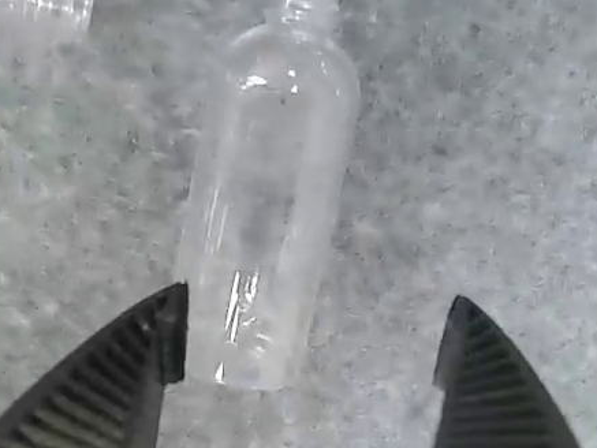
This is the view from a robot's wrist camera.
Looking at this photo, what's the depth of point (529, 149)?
22cm, roughly.
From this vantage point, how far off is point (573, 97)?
It's 22cm away.
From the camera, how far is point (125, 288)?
That's 19cm.
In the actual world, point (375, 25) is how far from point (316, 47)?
Roughly 2cm.
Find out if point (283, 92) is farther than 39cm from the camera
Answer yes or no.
No
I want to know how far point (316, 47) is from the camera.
Maybe 19cm.
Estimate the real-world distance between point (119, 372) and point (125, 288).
9cm or so.
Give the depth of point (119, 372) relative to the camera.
It's about 10cm away.
